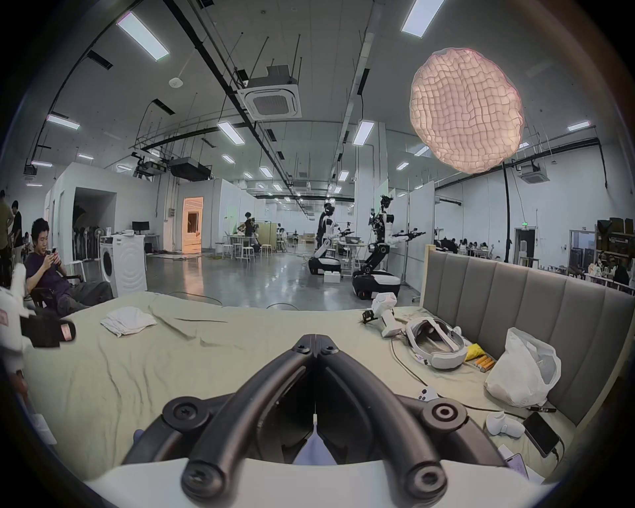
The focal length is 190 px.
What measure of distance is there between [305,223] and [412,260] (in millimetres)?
4652

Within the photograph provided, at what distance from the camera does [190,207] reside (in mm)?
6323

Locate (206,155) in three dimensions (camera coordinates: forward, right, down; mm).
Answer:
(5837, -4346, -3870)

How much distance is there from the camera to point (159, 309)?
748 millimetres

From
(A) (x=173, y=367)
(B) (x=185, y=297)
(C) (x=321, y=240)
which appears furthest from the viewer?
(C) (x=321, y=240)

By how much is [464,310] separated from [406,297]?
2200 millimetres

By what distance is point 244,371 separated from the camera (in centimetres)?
46.5

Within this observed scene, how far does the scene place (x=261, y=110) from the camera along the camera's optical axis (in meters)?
2.75

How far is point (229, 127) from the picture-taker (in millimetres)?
3364

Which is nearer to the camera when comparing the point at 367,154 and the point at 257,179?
the point at 367,154

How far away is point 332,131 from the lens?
5683 millimetres

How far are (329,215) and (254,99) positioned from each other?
9.366ft

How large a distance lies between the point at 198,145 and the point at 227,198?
2.43 meters

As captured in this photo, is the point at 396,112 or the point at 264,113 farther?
the point at 396,112

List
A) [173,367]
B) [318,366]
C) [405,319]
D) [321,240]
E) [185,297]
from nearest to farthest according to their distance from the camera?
[318,366] → [173,367] → [405,319] → [185,297] → [321,240]

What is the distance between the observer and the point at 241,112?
3152 mm

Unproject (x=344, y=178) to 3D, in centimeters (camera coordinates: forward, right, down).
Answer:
(678.1, 103.4, -292.6)

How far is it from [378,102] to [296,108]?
2.86m

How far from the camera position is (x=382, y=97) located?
12.018 feet

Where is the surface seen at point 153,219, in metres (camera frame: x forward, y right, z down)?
(5.360, -6.340, -1.351)

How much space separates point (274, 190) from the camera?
7171 mm

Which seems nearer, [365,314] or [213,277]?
[365,314]

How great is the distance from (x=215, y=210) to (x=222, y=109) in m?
3.90
